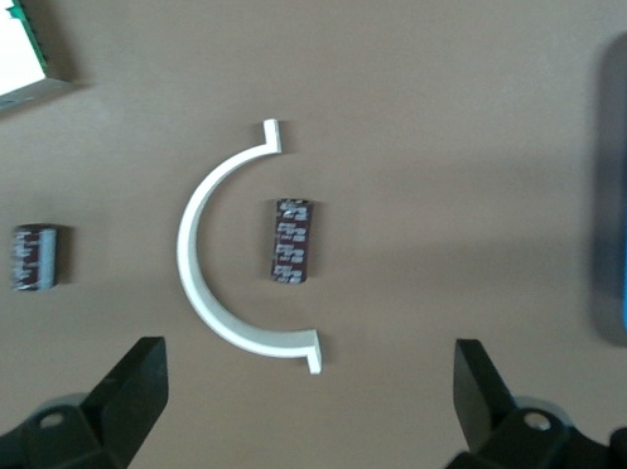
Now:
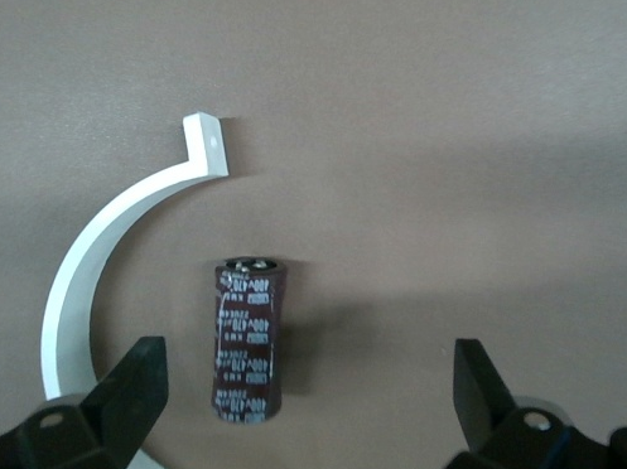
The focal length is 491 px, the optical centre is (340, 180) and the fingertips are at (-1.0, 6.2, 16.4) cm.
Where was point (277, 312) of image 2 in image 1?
[309, 225]
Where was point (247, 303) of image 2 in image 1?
[295, 219]
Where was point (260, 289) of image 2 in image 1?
[302, 212]
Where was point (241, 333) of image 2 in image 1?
[290, 235]
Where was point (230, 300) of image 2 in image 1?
[285, 217]
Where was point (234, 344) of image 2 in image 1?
[286, 241]
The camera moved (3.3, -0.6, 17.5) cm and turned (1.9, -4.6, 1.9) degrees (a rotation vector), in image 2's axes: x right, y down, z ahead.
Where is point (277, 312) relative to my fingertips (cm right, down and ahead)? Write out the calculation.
Same point in image 1: (309, 225)
Lens distortion: small
Corrected for the turn = (309, 225) rotated by (-1.9, 4.6, -1.9) degrees = (350, 242)
Shift in x = 350 - 277 = 73 px
Pixels from centre = 350 - 340 = 10 px
Depth = (focal length · move right - pixels from centre · move ahead) / shift = (491 · 3.3 - 10 · 17.5) / 73 = (1620.3 - 175) / 73 = 1445.3 / 73 = 19.8 cm
Right of the camera = (x - centre x) · depth / focal length = (277 - 340) · 19.8 / 491 = -2.5 cm
Down from the camera = (y - centre y) · depth / focal length = (312 - 180) · 19.8 / 491 = 5.3 cm
From the fingertips = (right, down, depth) - fingertips = (-2.5, 5.3, 19.8) - (-1.0, 6.2, 16.4) = (-1.5, -0.9, 3.4) cm
Between the fingers? no
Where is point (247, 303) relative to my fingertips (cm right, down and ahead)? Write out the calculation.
Same point in image 1: (295, 219)
Lens distortion: small
Corrected for the turn = (295, 219) rotated by (-1.9, 4.6, -1.9) degrees = (336, 236)
Shift in x = 336 - 247 = 89 px
Pixels from centre = 336 - 340 = -4 px
Depth = (focal length · move right - pixels from centre · move ahead) / shift = (491 · 3.3 - (-4) · 17.5) / 89 = (1620.3 - (-70)) / 89 = 1690.3 / 89 = 19.0 cm
Right of the camera = (x - centre x) · depth / focal length = (247 - 340) · 19.0 / 491 = -3.6 cm
Down from the camera = (y - centre y) · depth / focal length = (303 - 180) · 19.0 / 491 = 4.8 cm
From the fingertips = (right, down, depth) - fingertips = (-3.6, 4.8, 19.0) - (-1.0, 6.2, 16.4) = (-2.6, -1.4, 2.6) cm
Between the fingers? no
